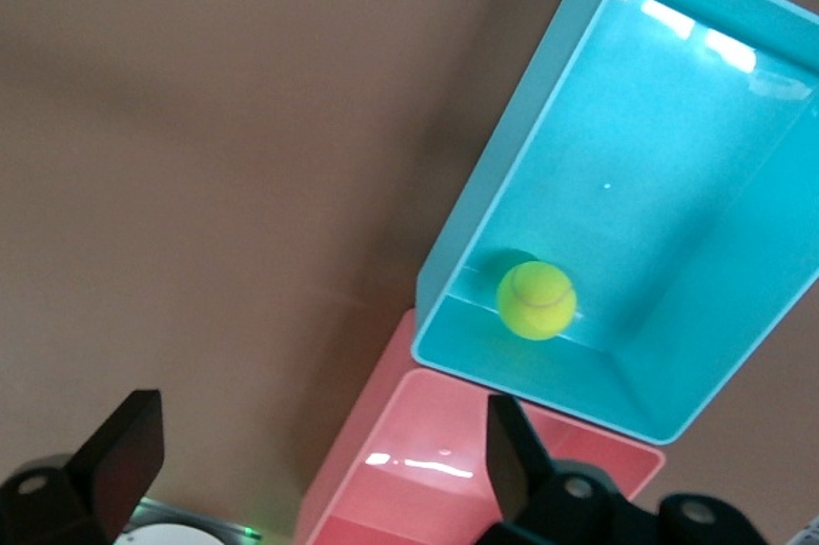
**Does the ball appear on the right-hand side relative to the gripper?
A. Yes B. No**
A.

**Find the left/right offset of the blue bin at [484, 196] relative to the tips of the gripper.
A. right 10 cm B. left 10 cm**
A.

**Depth to the ball, please.
A. 11 cm B. 6 cm C. 23 cm D. 45 cm**
D.

**I'd like the distance from the camera to the blue bin.
A. 57 cm B. 39 cm C. 83 cm D. 120 cm**
B.

